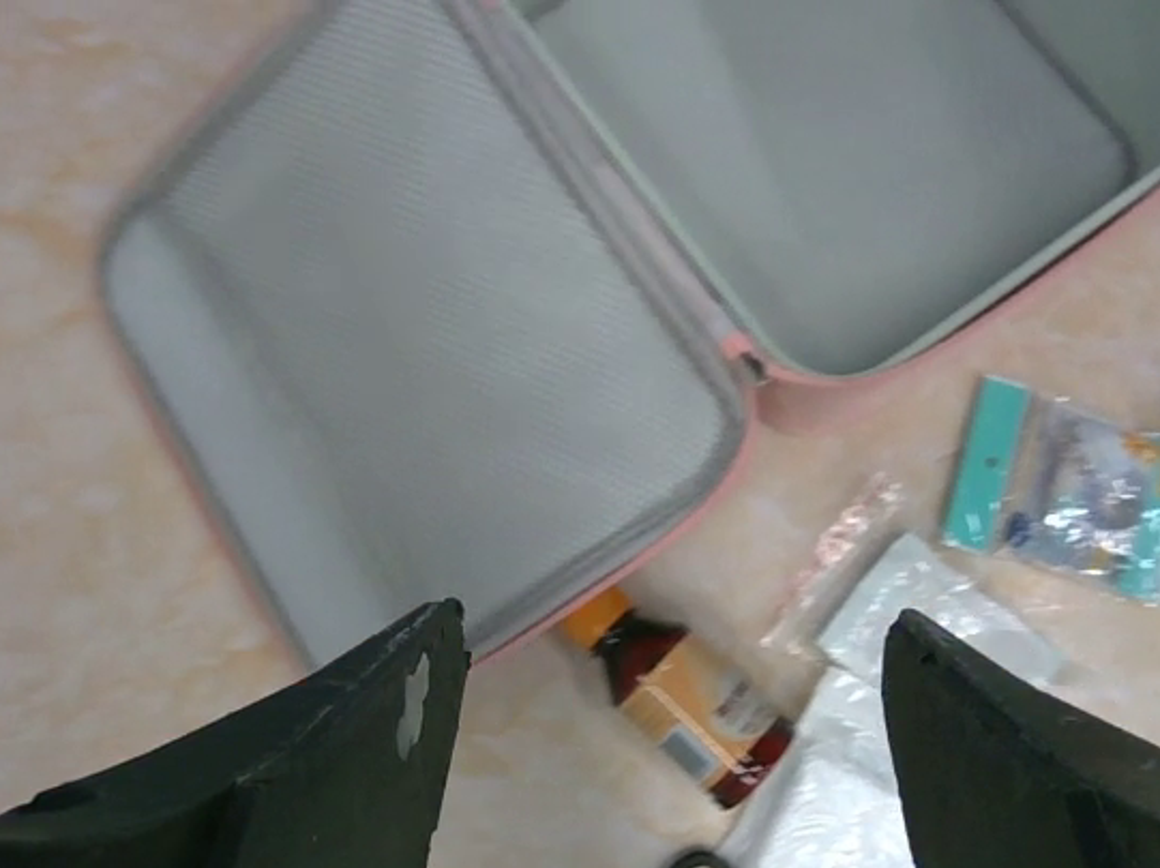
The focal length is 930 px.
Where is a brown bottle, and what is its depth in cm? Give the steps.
Pixel: (685, 695)
Opposite edges: (588, 605), (767, 774)
Apparent size = √((767 − 588)² + (774 − 605)²) = 246 px
Real size ≈ 9.5 cm
Distance = focal length × real size / apparent size = 930 × 9.5 / 246 = 35.9 cm
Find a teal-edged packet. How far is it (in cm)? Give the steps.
Pixel: (1068, 483)
Opposite edges: (1049, 568), (1094, 416)
Apparent size = √((1094 − 1049)² + (568 − 416)²) = 159 px
Real size ≈ 7.1 cm
Distance = focal length × real size / apparent size = 930 × 7.1 / 159 = 41.5 cm
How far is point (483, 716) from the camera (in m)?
0.40
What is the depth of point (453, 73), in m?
0.34
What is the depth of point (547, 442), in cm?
35.2
